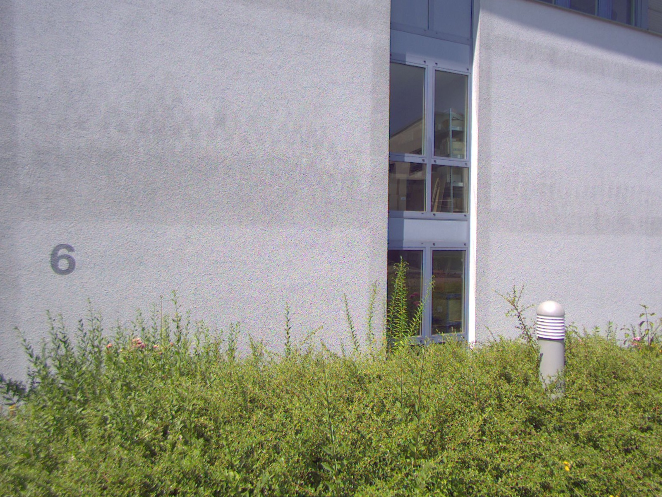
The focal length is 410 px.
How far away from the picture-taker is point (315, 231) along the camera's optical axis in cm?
663

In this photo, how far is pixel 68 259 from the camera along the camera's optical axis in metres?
5.29

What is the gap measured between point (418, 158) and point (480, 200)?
148 centimetres

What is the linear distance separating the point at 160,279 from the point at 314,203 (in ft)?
8.55

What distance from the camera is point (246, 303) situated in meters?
6.20

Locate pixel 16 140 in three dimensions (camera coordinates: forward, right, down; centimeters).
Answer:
(502, -402, -133)

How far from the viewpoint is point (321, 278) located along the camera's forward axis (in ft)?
22.0

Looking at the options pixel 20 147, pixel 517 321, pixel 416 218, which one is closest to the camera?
pixel 20 147

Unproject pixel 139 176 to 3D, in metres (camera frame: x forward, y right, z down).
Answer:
(5.59, -2.68, -0.96)

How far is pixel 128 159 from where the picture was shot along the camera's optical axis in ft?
18.0

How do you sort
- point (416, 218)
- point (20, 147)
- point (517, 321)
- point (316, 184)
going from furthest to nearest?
point (517, 321)
point (416, 218)
point (316, 184)
point (20, 147)

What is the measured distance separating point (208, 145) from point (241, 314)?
2.49 metres

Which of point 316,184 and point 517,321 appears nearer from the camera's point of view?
point 316,184

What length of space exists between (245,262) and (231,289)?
45 centimetres

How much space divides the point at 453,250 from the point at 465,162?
1.72 meters

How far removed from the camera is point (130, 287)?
556cm

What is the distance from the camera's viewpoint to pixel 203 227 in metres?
5.97

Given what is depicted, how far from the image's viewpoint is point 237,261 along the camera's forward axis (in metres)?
6.14

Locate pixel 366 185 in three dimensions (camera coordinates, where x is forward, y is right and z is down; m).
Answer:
(6.96, 0.59, -1.03)

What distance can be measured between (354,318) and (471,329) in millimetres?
2486

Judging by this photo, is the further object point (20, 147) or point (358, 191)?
point (358, 191)

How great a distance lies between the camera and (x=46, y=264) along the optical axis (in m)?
5.18

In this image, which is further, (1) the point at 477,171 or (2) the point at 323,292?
(1) the point at 477,171
